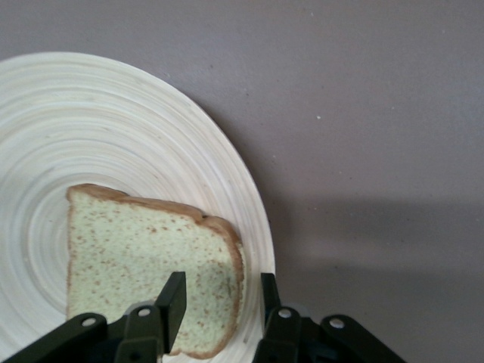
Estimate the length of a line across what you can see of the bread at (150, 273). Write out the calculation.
Real size ≈ 13.4 cm
Opposite edges: (69, 256), (242, 293)
Size in the image = √((242 − 69)² + (293 − 256)²) = 177 px
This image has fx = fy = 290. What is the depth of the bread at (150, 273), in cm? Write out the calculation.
Depth = focal length × real size / size in the image = 290 × 13.4 / 177 = 22.0 cm
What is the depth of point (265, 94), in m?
0.224
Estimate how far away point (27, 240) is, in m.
0.243
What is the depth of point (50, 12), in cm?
24.1
